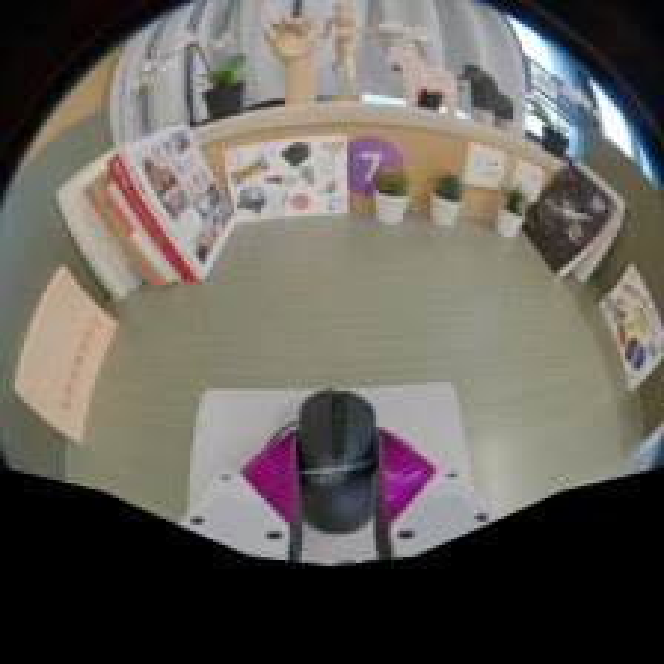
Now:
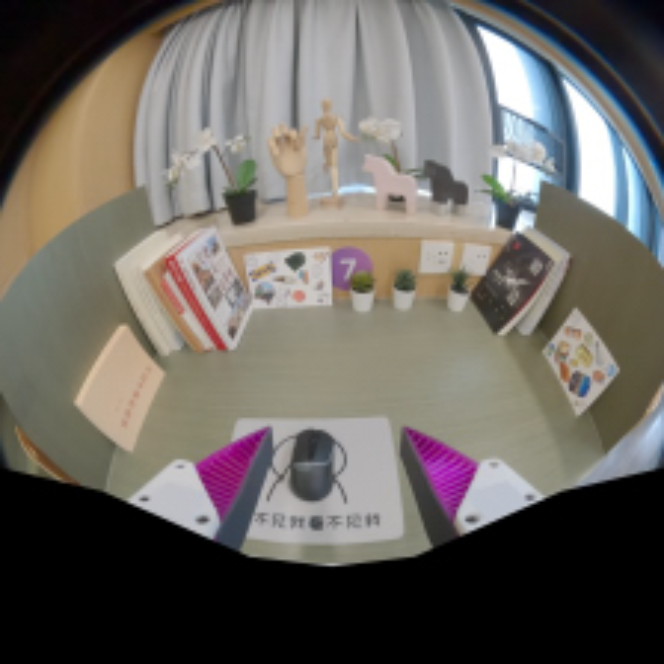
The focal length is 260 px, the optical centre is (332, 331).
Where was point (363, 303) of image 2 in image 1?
[392, 211]
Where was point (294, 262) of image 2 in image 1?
[295, 155]
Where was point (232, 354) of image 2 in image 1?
[204, 285]
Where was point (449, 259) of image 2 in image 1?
[499, 172]
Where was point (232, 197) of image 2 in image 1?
[212, 91]
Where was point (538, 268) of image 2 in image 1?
[600, 206]
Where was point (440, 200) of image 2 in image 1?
[484, 107]
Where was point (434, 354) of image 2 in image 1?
[497, 287]
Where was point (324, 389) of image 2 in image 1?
[345, 335]
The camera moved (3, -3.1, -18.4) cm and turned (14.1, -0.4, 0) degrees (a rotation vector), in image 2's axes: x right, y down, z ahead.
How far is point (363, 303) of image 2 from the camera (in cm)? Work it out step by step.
In image 1: (392, 211)
Lens distortion: too large to triangulate
Depth by eye ≈ 60.4 cm
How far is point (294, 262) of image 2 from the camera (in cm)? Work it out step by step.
In image 1: (295, 155)
Lens distortion: too large to triangulate
Depth by eye ≈ 59.3 cm
